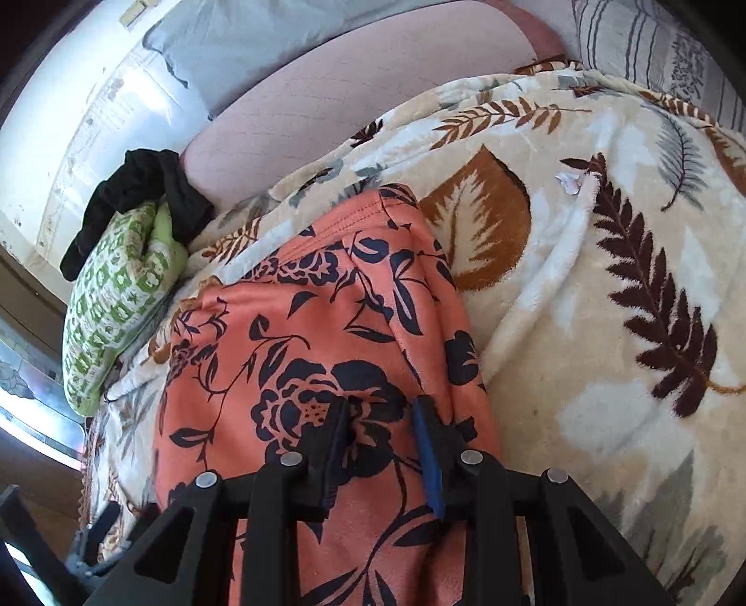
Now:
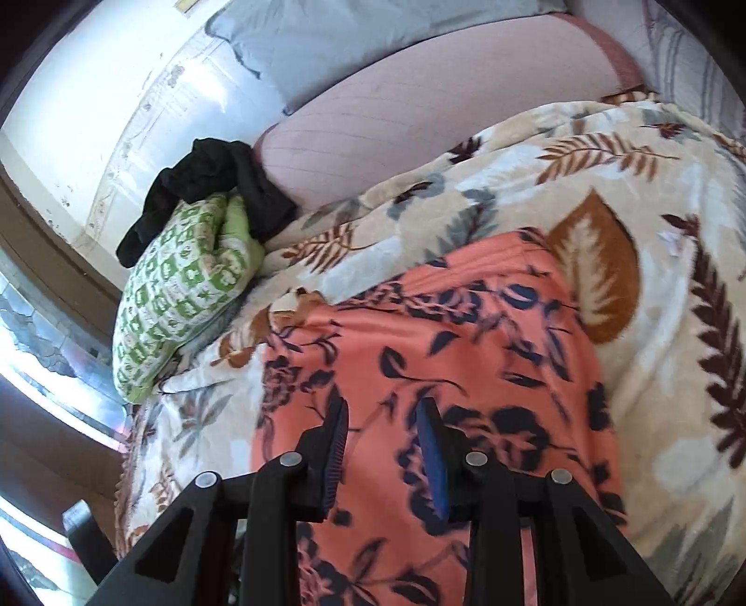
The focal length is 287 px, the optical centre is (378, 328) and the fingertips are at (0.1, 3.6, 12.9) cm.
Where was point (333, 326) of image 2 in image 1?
[221, 303]
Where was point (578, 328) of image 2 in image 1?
[438, 276]
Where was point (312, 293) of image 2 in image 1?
[208, 279]
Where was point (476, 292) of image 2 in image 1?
[333, 251]
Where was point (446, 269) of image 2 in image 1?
[314, 236]
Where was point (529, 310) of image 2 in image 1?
[381, 263]
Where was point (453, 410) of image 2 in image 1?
[297, 364]
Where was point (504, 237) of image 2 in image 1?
[365, 196]
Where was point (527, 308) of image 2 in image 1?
[378, 261]
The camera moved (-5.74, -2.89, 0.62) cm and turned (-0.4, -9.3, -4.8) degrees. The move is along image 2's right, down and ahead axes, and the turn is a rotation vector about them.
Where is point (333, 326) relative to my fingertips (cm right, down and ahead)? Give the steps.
In image 1: (221, 303)
Lens distortion: too large to triangulate
Estimated depth ≈ 22.6 cm
Right of the camera = (x - centre x) * depth / focal length = (333 - 378) * 22.6 / 287 = -3.5 cm
Down from the camera = (y - centre y) * depth / focal length = (326 - 328) * 22.6 / 287 = -0.2 cm
From the fingertips = (right, down, depth) - fingertips = (-3.5, -0.2, 22.6) - (0.1, 3.6, 12.9) = (-3.6, -3.8, 9.7) cm
Would closing now pinch that exact spot? no
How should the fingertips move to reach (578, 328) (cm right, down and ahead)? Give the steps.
In image 1: (438, 276)
Lens distortion: too large to triangulate
Estimated depth ≈ 13.6 cm
Right of the camera ≈ 11.5 cm
Down from the camera ≈ 0.0 cm
From the fingertips = (right, down, depth) - fingertips = (11.5, 0.0, 13.6) - (0.1, 3.6, 12.9) = (11.4, -3.6, 0.7) cm
Would closing now pinch that exact spot? no
